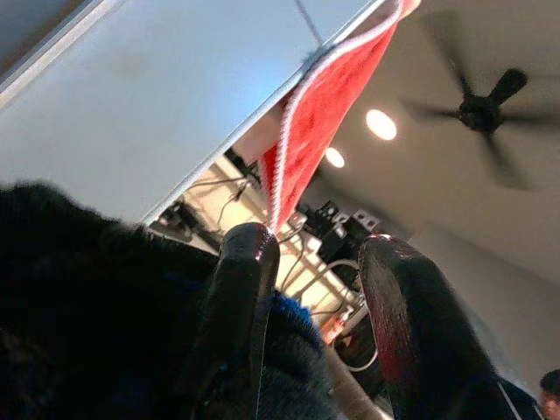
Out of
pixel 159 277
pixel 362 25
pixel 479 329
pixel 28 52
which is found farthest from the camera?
pixel 362 25

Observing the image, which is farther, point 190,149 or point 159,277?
point 190,149

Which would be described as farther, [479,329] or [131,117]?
[131,117]

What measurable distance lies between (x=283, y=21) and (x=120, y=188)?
16.4 centimetres

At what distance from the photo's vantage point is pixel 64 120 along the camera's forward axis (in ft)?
0.716

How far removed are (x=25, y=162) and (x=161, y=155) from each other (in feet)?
0.266

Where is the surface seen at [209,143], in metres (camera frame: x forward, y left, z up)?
(0.263, 0.054, 0.049)

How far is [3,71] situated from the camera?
197 mm

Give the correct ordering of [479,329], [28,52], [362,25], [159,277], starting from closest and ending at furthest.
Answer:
1. [479,329]
2. [159,277]
3. [28,52]
4. [362,25]

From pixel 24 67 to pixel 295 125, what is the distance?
0.196 m

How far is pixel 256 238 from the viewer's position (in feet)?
0.286

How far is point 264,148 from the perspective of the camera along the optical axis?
13.76 inches

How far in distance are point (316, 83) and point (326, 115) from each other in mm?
53

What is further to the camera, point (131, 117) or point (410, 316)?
point (131, 117)

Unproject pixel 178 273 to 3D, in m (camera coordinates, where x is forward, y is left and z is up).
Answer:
(0.093, 0.027, -0.017)

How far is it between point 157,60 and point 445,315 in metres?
0.229

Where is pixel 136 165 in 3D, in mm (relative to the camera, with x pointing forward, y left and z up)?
(248, 103, 31)

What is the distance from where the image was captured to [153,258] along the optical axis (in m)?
0.093

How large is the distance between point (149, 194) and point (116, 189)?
0.022 meters

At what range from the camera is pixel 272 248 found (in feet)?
0.292

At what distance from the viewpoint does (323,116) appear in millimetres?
332

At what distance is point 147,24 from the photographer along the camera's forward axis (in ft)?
0.711

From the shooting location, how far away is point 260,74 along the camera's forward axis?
0.257 metres
